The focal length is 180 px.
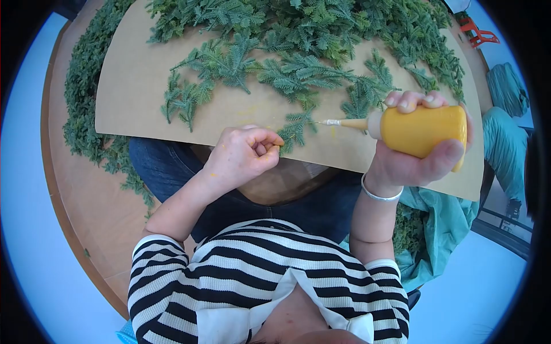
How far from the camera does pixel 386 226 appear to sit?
226mm

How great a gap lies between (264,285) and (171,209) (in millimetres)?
176

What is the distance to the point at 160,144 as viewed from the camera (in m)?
0.330

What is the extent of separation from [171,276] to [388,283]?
29.2cm

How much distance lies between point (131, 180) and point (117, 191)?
0.413ft

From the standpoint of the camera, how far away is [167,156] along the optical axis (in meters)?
0.338

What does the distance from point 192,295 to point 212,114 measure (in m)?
0.256

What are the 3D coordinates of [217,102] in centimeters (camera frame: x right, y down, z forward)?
(-8.1, -11.7, 25.7)

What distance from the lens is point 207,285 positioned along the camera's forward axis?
160mm

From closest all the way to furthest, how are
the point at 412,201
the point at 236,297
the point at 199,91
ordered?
the point at 236,297 → the point at 199,91 → the point at 412,201

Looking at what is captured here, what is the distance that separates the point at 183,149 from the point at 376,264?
0.452 m

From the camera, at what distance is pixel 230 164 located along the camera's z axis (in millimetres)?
206

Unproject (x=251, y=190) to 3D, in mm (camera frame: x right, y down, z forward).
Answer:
(-52, 42, 527)

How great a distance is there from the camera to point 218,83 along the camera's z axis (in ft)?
0.810

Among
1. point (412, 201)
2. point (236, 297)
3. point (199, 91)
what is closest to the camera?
point (236, 297)

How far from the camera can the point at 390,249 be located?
0.247m

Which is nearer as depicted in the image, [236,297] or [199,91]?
[236,297]

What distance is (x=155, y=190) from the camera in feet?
1.141

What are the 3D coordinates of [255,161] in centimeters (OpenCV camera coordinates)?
(-1.7, -1.8, 22.1)

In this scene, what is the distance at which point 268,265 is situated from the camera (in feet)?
0.702

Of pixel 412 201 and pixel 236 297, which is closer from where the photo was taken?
pixel 236 297

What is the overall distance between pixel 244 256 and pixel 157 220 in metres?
0.168
